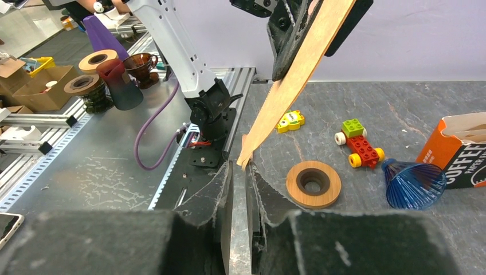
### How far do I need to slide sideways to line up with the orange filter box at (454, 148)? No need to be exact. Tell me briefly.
It's 0.31 metres to the right.

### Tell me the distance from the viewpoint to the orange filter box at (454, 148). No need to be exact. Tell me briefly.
The camera is 0.36 metres from the orange filter box at (454, 148).

